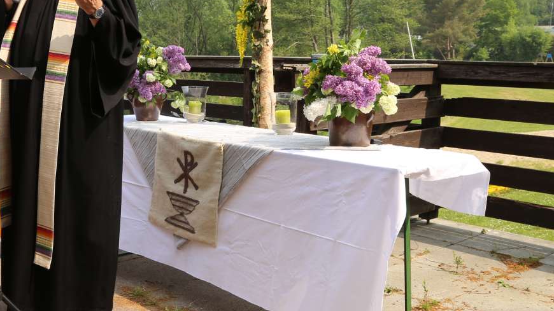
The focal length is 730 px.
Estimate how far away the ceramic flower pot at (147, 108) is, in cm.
455.5
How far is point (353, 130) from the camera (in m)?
3.285
